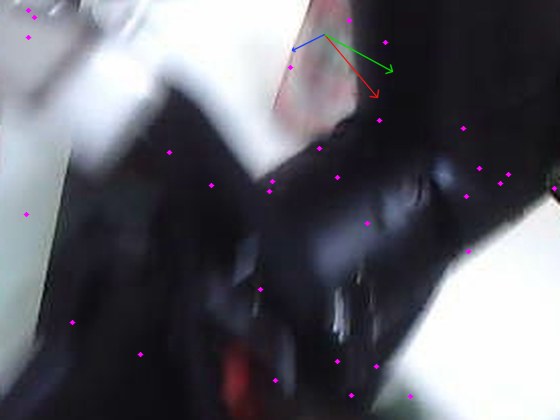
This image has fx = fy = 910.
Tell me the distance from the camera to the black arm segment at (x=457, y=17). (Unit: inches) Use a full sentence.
Relative to the camera, the black arm segment at (x=457, y=17) sits at a depth of 8.7 inches.
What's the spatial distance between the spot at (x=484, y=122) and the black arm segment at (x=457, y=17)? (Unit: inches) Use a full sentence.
The distance of the spot at (x=484, y=122) from the black arm segment at (x=457, y=17) is about 1.5 inches.
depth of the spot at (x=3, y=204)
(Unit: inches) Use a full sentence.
Relative to the camera, the spot at (x=3, y=204) sits at a depth of 28.8 inches.
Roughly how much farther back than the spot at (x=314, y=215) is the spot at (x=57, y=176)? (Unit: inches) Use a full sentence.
Along the optical axis, the spot at (x=57, y=176) lies beyond the spot at (x=314, y=215) by 20.0 inches.
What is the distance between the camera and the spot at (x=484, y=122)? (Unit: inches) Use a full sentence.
The camera's distance to the spot at (x=484, y=122) comes out to 9.7 inches.
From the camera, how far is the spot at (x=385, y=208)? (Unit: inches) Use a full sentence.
The spot at (x=385, y=208) has a depth from the camera of 10.0 inches.
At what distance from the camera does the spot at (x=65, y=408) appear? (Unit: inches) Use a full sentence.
From where the picture was taken, the spot at (x=65, y=408) is about 9.3 inches away.
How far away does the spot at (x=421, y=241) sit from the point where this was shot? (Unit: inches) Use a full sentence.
The spot at (x=421, y=241) appears at a camera distance of 10.4 inches.
